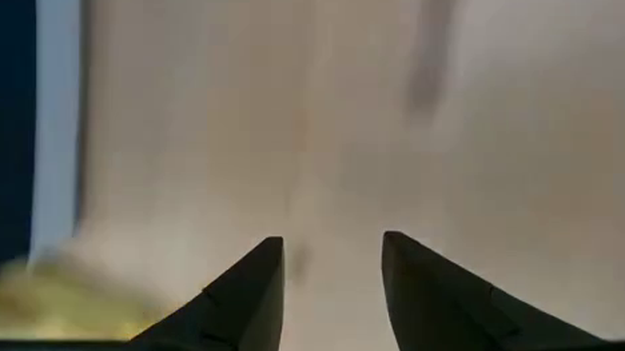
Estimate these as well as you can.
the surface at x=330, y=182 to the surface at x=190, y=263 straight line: 2.9 inches.
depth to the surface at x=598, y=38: 4.9 inches.
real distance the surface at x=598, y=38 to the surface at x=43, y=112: 7.7 inches.
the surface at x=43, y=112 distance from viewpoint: 6.7 inches.
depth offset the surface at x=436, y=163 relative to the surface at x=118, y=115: -1.8 inches.
